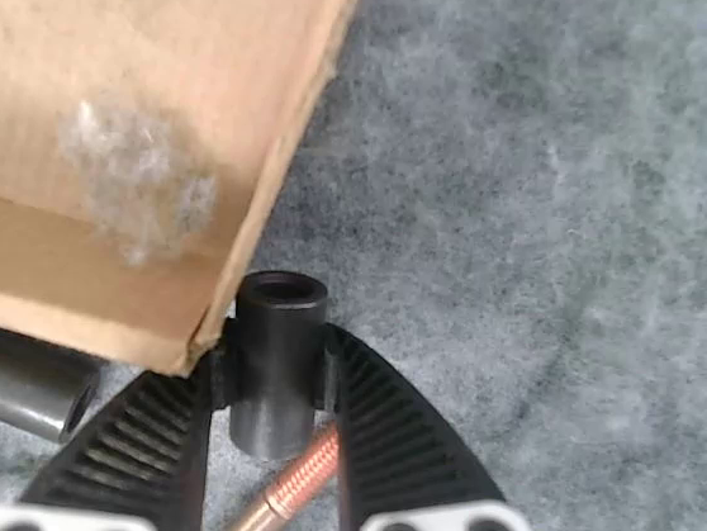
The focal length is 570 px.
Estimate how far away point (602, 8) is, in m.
0.118
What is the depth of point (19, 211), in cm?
11.9
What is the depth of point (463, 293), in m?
0.130
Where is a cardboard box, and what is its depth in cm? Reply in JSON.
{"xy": [88, 261], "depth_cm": 10.4}
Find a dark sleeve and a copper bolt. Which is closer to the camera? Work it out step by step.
Dark sleeve: at (274, 380), depth ≈ 11.2 cm
Copper bolt: at (292, 487), depth ≈ 13.4 cm
Compare the depths: 11.2 < 13.4
Closer to the camera: dark sleeve
